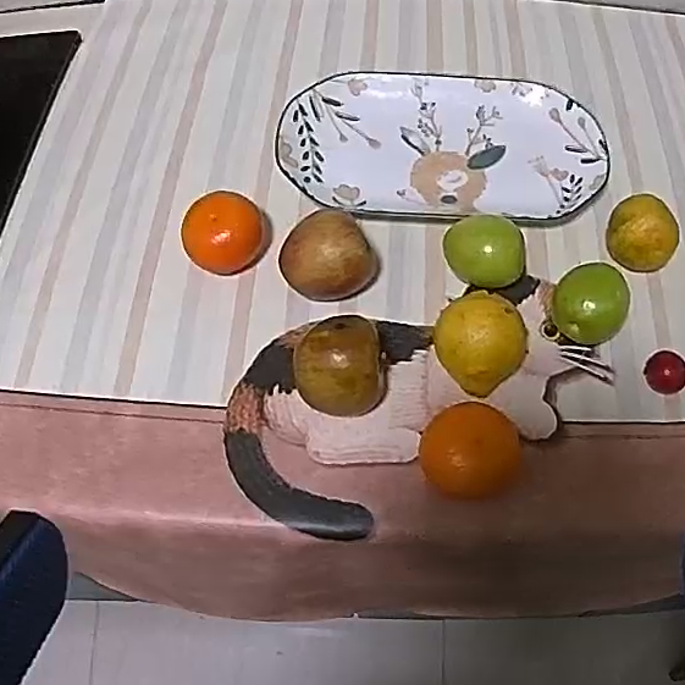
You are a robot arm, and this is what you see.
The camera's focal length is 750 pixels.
Measured horizontally, which side edge of the photo is a shorter distance from the orange at (473, 449): left or right?
Answer:
right
Between the orange at (473, 449) and the image centre, which has the smaller pixel x-coordinate, the object or the centre?
Answer:
the centre
